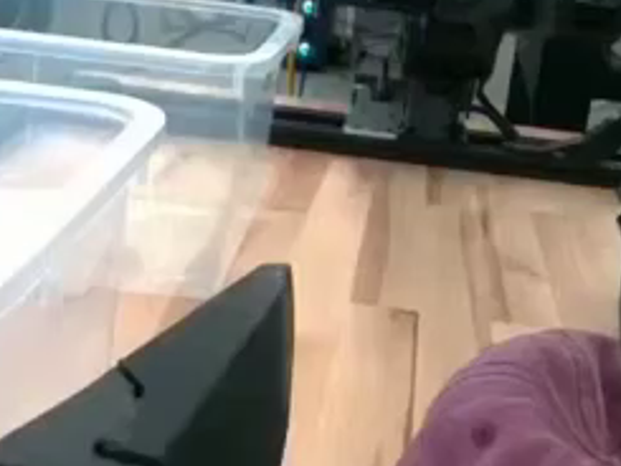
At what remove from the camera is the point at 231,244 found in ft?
1.470

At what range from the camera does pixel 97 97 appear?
1.050 ft

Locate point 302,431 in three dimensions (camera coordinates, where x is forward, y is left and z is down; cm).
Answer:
(36.1, 0.2, 8.4)

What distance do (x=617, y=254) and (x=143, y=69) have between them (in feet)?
1.171

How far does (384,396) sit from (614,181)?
1.324 feet

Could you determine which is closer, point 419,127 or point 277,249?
point 277,249

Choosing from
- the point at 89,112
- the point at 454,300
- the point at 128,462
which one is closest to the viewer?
the point at 128,462

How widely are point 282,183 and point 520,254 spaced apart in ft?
0.591

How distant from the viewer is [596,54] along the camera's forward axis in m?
0.940

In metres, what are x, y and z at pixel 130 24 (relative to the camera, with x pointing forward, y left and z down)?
(0.493, 0.106, -0.125)

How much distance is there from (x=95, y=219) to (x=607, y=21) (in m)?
0.447

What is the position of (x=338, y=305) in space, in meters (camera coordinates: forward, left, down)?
(0.460, -0.016, 0.039)

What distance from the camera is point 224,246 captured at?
1.456ft

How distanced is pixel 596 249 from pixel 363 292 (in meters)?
0.200

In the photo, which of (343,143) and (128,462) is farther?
(343,143)

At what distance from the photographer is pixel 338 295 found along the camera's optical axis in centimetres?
47.2

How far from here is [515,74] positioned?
97.0 centimetres

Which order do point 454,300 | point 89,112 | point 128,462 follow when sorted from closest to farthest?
point 128,462, point 89,112, point 454,300

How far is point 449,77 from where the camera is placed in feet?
2.327

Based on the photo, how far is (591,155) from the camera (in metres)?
0.712

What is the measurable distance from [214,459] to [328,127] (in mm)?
654

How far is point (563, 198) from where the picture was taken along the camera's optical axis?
0.659m

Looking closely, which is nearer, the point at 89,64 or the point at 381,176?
the point at 89,64
